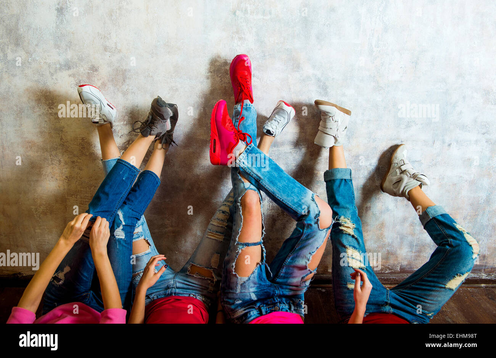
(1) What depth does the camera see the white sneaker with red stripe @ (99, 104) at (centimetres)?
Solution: 147 cm
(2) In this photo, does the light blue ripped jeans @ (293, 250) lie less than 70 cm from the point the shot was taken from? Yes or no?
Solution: no
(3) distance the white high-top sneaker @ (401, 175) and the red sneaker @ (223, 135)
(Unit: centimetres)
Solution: 77 cm
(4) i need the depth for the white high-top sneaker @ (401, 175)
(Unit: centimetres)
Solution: 157 cm
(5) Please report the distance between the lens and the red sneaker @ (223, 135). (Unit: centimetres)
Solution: 142 cm
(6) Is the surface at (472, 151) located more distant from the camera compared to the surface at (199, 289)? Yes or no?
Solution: yes
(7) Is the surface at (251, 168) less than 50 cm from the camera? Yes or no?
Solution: no
